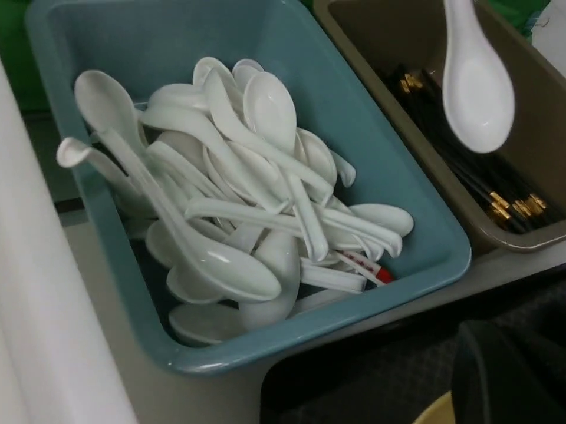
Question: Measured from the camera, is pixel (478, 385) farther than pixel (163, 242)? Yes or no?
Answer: no

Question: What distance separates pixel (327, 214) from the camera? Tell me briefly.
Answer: It's roughly 36.0 cm from the lens.

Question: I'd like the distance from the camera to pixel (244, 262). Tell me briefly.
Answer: Roughly 33.8 cm from the viewpoint.

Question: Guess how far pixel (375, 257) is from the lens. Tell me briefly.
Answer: It's about 35.7 cm away.

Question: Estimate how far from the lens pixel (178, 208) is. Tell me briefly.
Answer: The camera is 35.6 cm from pixel (178, 208).

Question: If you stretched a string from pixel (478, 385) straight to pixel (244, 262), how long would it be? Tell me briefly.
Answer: About 25.6 cm apart.

